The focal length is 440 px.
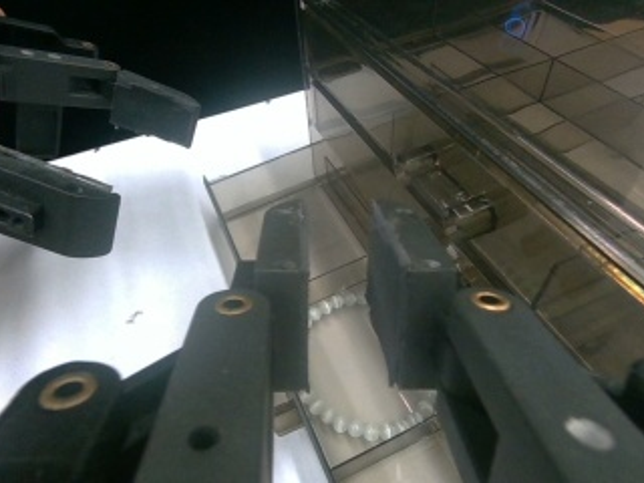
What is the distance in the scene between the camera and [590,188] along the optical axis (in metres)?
0.092

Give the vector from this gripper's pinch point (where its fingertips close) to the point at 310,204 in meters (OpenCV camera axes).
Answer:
(-0.011, -0.029, 0.129)

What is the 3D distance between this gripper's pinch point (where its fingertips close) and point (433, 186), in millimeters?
37

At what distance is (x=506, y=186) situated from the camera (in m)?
0.104

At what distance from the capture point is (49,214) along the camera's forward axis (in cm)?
11.8

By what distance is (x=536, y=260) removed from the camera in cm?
10.4

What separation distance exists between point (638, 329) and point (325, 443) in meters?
0.111

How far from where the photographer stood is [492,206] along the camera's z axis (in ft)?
0.365

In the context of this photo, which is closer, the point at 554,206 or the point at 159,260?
the point at 554,206

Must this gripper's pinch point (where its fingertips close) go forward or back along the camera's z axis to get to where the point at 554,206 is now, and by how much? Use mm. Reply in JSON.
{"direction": "back", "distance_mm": 20}

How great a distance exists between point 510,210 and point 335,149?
0.112 meters

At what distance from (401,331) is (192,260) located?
0.168 metres

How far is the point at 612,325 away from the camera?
0.090 m

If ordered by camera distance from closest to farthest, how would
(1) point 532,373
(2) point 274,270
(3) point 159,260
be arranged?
1. (1) point 532,373
2. (2) point 274,270
3. (3) point 159,260

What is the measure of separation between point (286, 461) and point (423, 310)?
0.364 feet

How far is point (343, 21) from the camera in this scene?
0.155 m

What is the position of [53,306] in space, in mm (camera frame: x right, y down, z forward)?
(-133, 32, 209)

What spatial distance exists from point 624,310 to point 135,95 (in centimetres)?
19.5

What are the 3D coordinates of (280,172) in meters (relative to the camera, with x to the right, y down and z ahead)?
(-0.022, -0.037, 0.232)

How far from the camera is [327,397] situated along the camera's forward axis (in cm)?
17.0

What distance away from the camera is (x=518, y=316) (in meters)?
0.067

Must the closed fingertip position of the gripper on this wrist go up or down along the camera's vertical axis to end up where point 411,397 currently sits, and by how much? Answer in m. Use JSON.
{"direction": "down", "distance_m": 0.051}

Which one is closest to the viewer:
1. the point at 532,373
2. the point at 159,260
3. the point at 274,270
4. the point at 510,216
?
the point at 532,373

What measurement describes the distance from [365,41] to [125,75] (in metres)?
0.114

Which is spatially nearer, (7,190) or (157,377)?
(157,377)

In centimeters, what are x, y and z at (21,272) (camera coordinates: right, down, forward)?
(-16.1, 1.7, 22.5)

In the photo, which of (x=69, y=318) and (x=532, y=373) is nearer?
(x=532, y=373)
